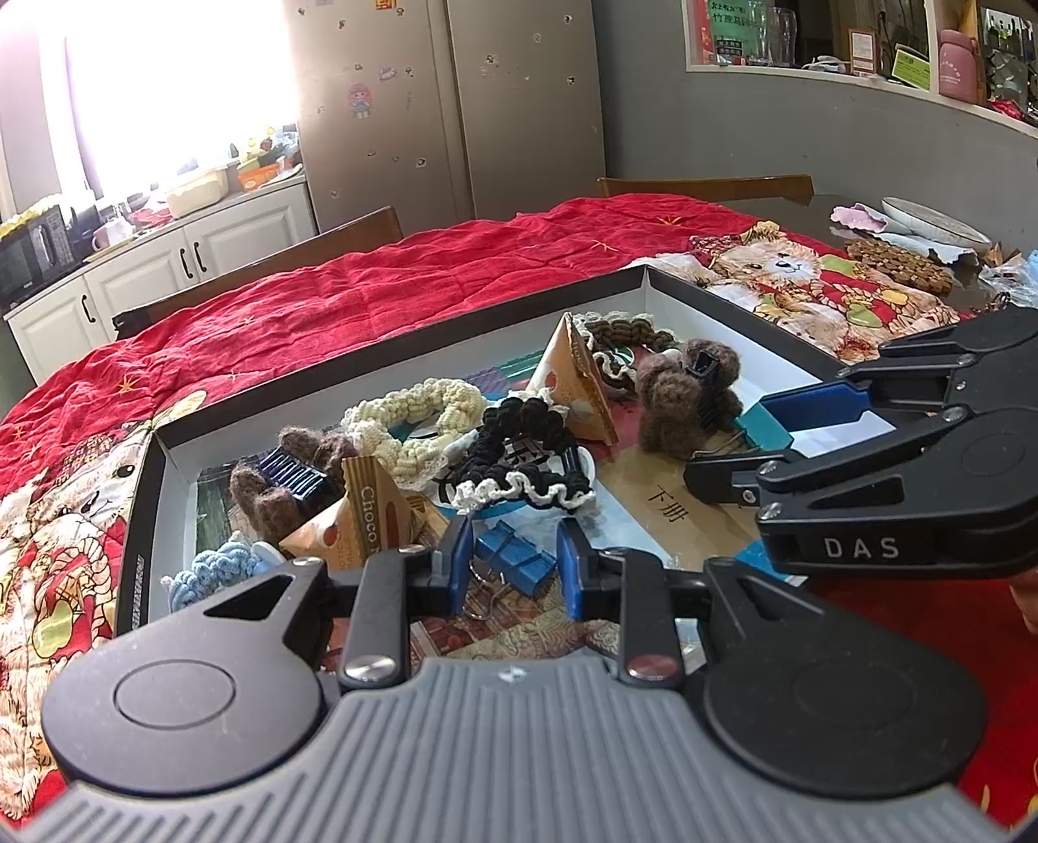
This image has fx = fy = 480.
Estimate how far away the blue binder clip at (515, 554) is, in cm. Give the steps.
True size ≈ 1.5 cm
Endpoints: (502, 575), (525, 539)
Size in the image = √((525 − 502)² + (575 − 539)²) = 43 px
Distance from the camera = focal length × true size ÷ size in the image = 480 × 1.5 ÷ 43 = 16.7 cm
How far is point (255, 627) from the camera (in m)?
0.065
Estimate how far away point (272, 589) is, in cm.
8.2
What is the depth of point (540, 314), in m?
0.278
